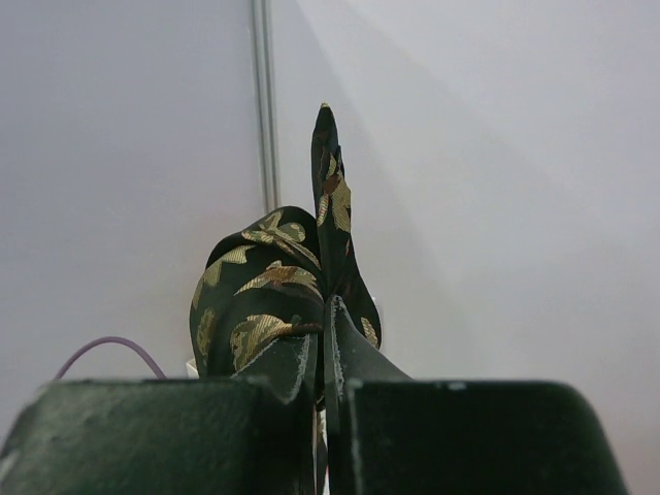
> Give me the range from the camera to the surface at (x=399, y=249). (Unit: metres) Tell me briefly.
0.736 m or so.
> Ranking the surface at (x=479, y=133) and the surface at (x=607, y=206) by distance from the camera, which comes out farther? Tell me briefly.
The surface at (x=479, y=133) is deeper.
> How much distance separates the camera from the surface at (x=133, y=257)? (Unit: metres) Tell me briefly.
Roughly 0.751 m.
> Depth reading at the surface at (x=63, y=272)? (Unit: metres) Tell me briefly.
I'd say 0.669 m.
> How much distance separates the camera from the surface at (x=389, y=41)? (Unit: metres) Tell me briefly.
Looks like 0.642 m.
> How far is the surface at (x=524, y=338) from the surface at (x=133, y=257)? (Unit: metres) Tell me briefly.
It's about 0.691 m.
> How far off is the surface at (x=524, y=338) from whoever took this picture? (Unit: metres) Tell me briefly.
That's 0.618 m.
